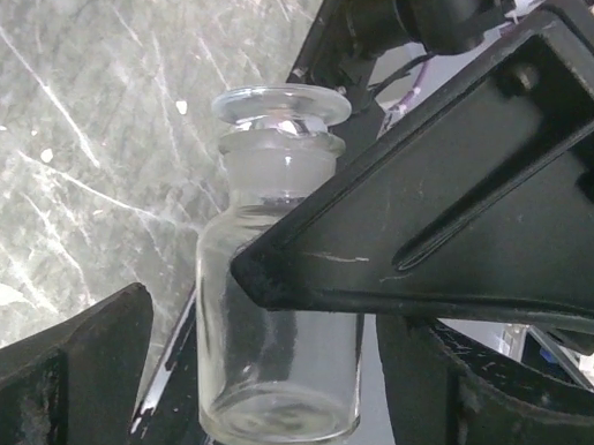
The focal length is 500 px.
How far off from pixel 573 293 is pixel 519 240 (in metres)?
0.017

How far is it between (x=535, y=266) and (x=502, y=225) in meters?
0.012

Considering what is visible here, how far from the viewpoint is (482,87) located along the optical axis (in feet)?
0.340

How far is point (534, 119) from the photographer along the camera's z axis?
0.104m

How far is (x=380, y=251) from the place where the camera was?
0.109 meters

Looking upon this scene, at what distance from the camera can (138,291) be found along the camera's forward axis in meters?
0.135

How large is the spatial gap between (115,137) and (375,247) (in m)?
0.274

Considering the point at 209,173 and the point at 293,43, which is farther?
the point at 293,43

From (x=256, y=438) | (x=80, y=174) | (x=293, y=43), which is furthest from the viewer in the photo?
(x=293, y=43)

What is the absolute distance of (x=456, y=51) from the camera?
0.424m

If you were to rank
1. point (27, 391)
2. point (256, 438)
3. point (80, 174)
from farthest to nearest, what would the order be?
point (80, 174) → point (256, 438) → point (27, 391)

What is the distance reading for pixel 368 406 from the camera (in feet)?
1.636

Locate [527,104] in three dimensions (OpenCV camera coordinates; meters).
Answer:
(0.047, -0.024, 0.104)

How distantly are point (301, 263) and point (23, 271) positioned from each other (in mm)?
247

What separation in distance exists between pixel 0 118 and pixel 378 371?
400 mm

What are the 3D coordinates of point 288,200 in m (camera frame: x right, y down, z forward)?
(-0.002, -0.006, 0.126)

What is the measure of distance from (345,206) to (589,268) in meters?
0.054

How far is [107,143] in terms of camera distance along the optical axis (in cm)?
33.2

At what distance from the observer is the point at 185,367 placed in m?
0.364

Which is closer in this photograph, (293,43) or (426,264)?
(426,264)

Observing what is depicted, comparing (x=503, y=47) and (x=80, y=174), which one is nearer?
(x=503, y=47)

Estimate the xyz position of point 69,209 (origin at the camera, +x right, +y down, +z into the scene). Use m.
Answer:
(-0.145, -0.008, 0.313)

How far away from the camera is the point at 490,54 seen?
0.321 ft
